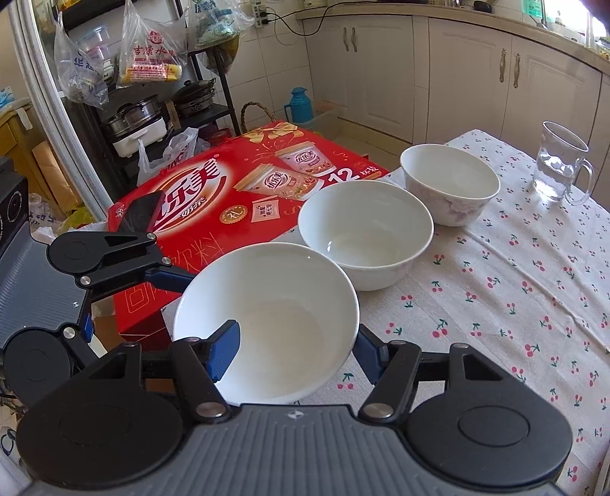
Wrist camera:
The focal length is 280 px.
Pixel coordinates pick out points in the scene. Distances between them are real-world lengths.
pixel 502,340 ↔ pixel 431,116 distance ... 1.24 meters
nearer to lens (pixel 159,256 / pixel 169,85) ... Pixel 159,256
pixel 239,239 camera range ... 0.34 meters
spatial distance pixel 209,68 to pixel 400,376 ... 1.39 meters
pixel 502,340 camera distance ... 0.18 meters
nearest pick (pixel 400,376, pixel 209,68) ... Pixel 400,376
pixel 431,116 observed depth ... 1.07 meters
